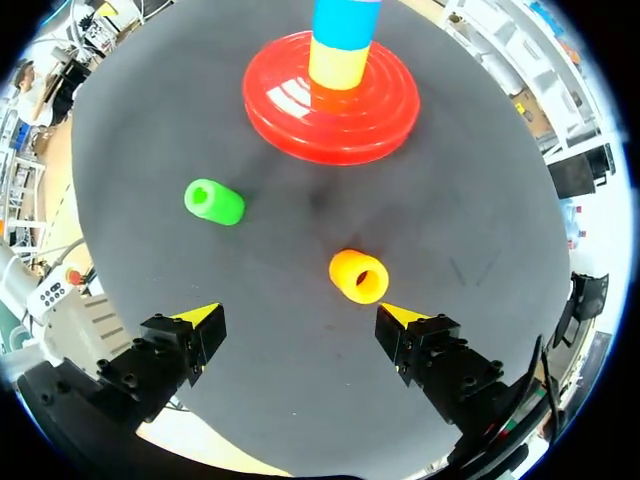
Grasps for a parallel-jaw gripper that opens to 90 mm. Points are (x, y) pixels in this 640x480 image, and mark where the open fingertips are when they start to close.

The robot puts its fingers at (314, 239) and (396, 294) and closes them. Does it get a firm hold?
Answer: Yes

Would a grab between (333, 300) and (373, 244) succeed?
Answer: Yes

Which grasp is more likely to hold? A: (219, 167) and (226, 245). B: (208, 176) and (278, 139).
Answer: A

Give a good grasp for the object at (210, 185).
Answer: [[208, 235], [233, 175]]

